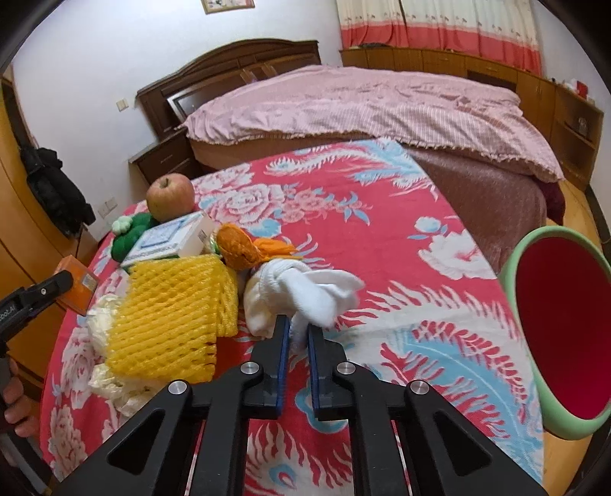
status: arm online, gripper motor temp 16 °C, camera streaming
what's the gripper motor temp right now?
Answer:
16 °C
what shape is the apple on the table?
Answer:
roughly round
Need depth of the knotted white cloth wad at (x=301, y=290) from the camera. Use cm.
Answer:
Looks like 12.3 centimeters.
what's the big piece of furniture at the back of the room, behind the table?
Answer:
it's a bed with a dark wooden headboard.
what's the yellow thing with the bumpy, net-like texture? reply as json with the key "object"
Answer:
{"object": "yellow foam netting"}
